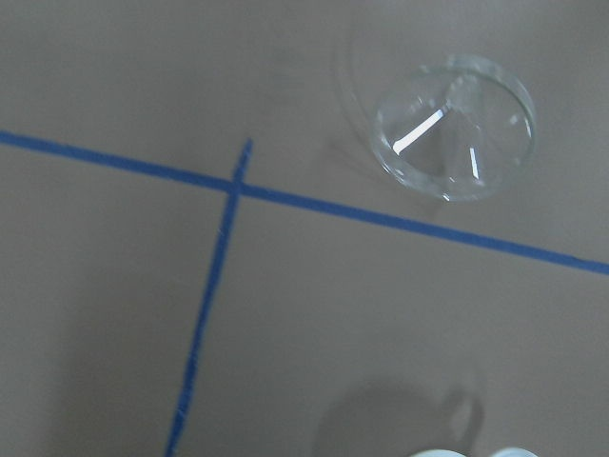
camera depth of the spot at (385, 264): 35.9 cm
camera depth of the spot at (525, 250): 37.5 cm
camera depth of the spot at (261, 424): 34.5 cm
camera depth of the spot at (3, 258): 32.4 cm
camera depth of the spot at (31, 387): 32.5 cm
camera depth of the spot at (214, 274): 34.2 cm
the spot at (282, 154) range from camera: 35.1 cm
